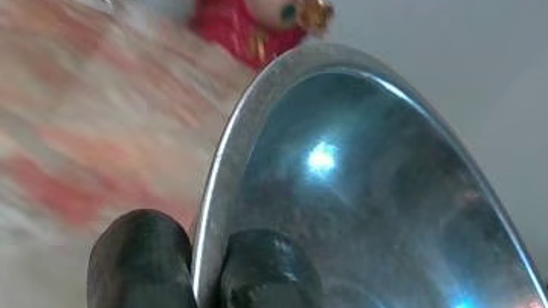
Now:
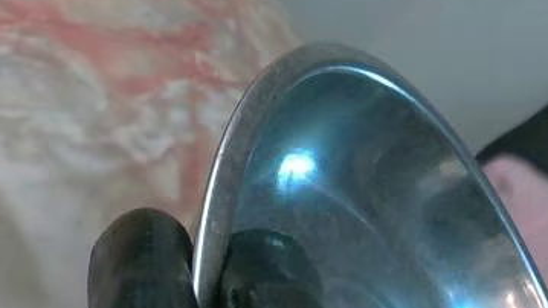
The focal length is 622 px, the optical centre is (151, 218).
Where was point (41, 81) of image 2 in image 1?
hidden
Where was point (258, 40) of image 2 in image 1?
hidden
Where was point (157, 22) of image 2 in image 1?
hidden
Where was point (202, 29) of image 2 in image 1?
hidden
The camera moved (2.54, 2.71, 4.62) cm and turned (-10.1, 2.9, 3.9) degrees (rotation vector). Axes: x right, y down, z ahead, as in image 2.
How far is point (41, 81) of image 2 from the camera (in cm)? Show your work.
Same point in image 1: hidden, so can't triangulate
Depth ≈ 30.0 cm
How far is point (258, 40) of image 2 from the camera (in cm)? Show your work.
Same point in image 1: hidden, so can't triangulate
Depth ≈ 56.2 cm
